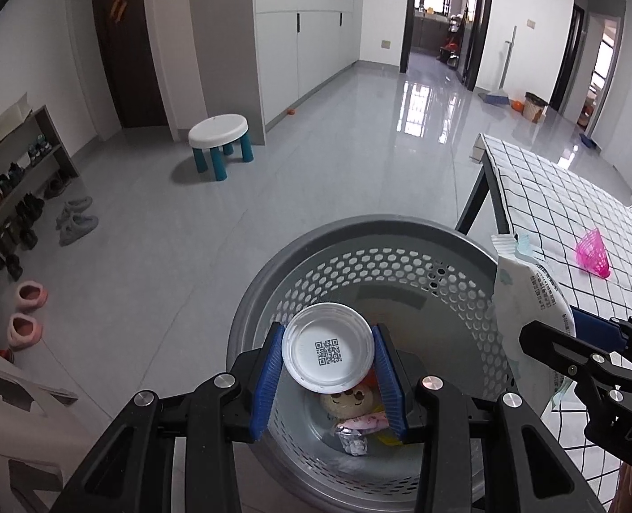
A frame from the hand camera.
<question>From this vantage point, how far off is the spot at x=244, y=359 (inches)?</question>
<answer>Approx. 3.7 inches</answer>
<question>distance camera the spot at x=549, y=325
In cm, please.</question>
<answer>Approx. 9.6 centimetres</answer>
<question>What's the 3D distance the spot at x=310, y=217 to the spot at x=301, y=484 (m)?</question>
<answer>Approx. 0.854 metres</answer>
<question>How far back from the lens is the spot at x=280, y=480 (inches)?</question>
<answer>Approx. 4.9 inches</answer>
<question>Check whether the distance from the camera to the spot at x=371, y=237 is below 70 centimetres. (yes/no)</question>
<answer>Yes</answer>
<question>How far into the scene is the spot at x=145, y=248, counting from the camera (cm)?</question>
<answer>Approx. 85.4 centimetres</answer>
